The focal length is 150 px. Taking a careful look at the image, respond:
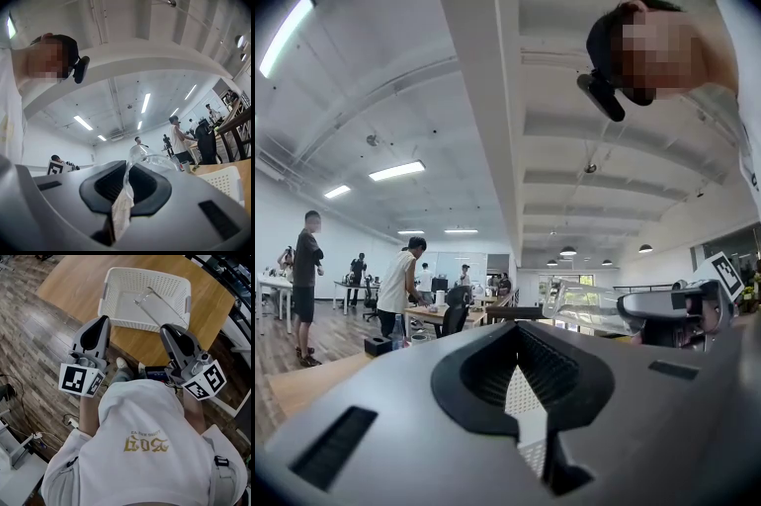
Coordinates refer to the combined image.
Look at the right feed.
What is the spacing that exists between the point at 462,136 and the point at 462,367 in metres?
3.158

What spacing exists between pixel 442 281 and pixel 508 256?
2429 millimetres

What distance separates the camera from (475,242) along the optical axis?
5.642 metres

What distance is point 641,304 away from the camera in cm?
13.9

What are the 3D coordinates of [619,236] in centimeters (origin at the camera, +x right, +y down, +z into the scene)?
(456.6, -65.6, 523.9)

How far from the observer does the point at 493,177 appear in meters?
1.310

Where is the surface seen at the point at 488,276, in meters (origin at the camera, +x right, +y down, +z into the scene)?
(-0.709, 0.812, 5.176)

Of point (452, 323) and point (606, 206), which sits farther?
point (606, 206)

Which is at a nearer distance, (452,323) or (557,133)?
(452,323)

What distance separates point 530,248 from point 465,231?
2712 mm

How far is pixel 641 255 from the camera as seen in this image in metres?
4.778

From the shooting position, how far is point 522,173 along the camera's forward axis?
3.167 meters

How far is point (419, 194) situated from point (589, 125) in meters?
4.505

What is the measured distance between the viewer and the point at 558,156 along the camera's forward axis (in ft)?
8.781

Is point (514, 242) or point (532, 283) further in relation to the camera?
point (532, 283)

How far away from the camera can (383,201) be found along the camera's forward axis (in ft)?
13.061

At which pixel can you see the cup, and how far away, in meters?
(581, 307), 0.191 meters

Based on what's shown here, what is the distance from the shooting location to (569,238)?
596.4 cm
